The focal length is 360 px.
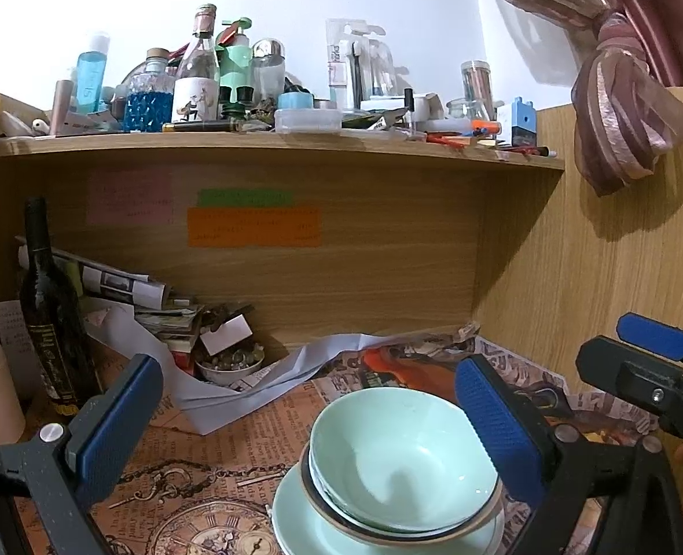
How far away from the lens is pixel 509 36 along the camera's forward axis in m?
0.524

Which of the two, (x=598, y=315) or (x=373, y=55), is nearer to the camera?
(x=598, y=315)

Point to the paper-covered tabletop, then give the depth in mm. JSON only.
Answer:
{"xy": [194, 460], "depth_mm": 326}

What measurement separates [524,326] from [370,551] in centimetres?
45.4

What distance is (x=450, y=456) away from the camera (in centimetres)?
23.4

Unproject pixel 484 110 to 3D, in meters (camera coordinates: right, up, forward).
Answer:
(0.247, 0.273, 0.517)

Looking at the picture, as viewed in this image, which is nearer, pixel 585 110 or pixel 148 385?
pixel 148 385

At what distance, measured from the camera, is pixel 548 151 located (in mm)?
430

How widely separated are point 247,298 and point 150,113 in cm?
34.0

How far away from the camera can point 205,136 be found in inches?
11.55

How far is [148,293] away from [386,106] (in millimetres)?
367

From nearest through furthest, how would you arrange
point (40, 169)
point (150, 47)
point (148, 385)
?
point (148, 385)
point (40, 169)
point (150, 47)

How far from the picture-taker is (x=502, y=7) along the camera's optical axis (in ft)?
1.685

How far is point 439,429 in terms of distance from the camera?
0.812ft

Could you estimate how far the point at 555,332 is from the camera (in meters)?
0.477

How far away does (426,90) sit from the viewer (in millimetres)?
591

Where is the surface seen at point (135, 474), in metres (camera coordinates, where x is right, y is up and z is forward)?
(-0.202, -0.208, 0.279)

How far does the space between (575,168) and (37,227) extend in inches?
26.70
